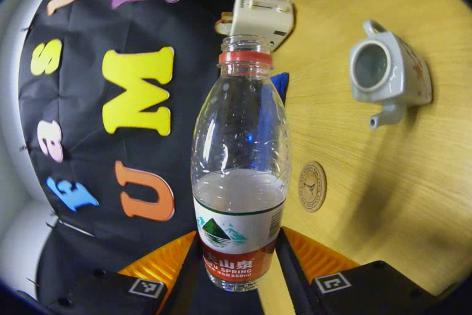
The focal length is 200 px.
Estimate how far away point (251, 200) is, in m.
0.099
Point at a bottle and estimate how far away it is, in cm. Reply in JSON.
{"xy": [239, 170], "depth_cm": 9.6}
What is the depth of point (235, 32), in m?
0.382
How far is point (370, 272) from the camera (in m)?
0.063
